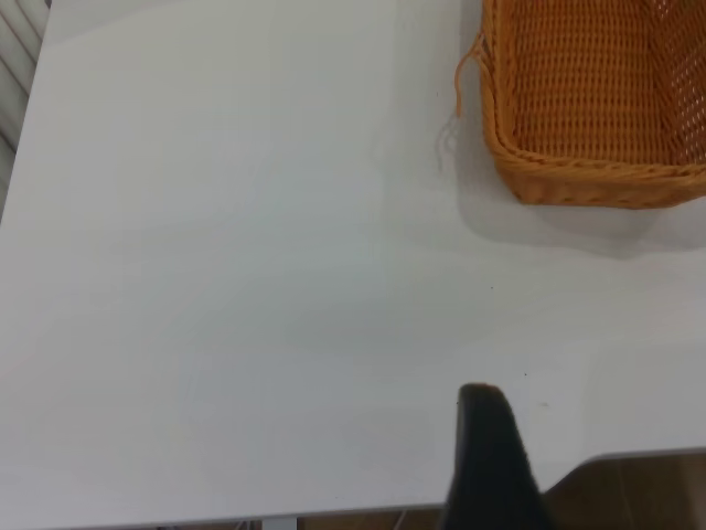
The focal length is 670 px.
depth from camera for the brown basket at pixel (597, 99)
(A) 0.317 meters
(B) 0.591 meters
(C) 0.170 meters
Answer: (B)
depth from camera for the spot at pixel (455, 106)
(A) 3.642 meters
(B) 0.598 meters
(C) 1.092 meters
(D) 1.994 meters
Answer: (B)
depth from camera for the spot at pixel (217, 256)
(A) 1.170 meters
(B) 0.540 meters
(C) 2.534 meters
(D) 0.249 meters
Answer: (B)
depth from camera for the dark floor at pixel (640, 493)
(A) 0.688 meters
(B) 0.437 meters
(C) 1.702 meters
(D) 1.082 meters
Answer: (D)
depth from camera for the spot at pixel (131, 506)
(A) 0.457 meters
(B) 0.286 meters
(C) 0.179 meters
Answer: (A)
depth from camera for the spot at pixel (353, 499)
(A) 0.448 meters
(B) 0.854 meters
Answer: (A)
